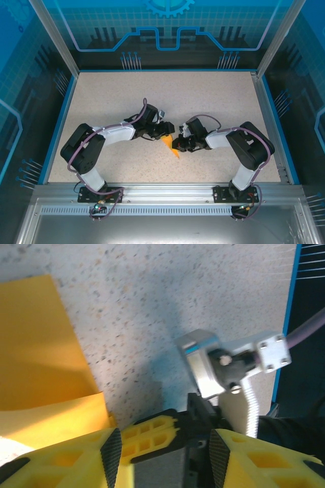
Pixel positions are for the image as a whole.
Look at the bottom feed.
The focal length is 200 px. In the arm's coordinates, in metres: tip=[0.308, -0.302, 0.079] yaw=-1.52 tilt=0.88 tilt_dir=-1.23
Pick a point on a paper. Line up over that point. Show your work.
Paper: pixel (35, 346)
Spot straight below the gripper: (92, 399)
Error right in the picture ≈ -0.029 m
Error up in the picture ≈ 0.041 m
Picture right, in the arm's axes = (cos(yaw), sin(yaw)) = (cos(-1.52), sin(-1.52)) = (0.051, -0.999)
Picture up, in the arm's axes = (-sin(yaw), cos(yaw)) = (0.999, 0.051)
Move = error right × picture right + error up × picture up = -0.029 × (0.051, -0.999) + 0.041 × (0.999, 0.051) = (0.039, 0.031) m
Target = tip + move = (0.308, -0.302) + (0.039, 0.031) = (0.347, -0.271) m
Length of the move = √(0.039² + 0.031²) = 0.050 m
Lined up already (within 0.02 m)? 0.050 ≥ 0.02, so no
